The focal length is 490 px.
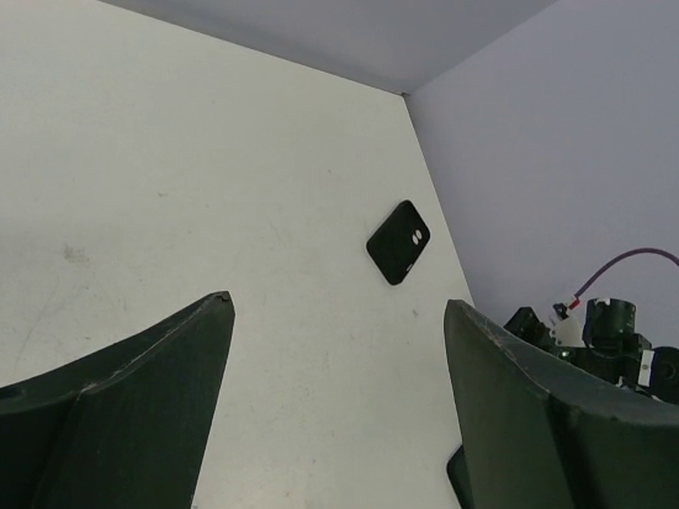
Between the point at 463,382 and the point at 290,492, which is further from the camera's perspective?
the point at 290,492

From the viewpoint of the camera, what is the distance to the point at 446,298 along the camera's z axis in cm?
76.7

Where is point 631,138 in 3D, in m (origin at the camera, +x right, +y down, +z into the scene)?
(0.430, -0.171, 0.696)

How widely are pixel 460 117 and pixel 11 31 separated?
2.212 feet

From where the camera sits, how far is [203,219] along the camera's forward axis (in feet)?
1.57

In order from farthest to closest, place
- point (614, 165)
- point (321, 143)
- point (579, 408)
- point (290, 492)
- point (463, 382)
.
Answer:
point (614, 165) > point (321, 143) > point (290, 492) > point (463, 382) > point (579, 408)

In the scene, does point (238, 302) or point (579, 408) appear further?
point (238, 302)

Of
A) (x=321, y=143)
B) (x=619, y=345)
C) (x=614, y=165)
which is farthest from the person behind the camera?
(x=614, y=165)

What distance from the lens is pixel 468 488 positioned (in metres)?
0.63

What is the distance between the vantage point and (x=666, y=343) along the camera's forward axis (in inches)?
27.15

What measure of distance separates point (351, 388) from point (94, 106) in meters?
0.39

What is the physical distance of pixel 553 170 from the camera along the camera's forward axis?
76.9 cm

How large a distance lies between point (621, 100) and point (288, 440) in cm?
66.2

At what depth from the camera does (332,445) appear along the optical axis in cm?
50.3

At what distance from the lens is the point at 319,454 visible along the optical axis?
489 millimetres

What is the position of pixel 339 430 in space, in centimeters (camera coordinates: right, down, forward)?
(0.0, 18.8, 51.8)

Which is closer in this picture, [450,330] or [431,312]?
[450,330]

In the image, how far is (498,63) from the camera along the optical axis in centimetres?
81.1

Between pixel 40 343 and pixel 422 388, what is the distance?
453 mm

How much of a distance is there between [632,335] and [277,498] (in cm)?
44.4

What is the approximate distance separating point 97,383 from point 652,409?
0.09 metres

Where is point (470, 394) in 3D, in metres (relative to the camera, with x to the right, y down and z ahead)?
(0.031, 0.034, 0.116)

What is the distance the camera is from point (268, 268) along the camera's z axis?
1.703 feet
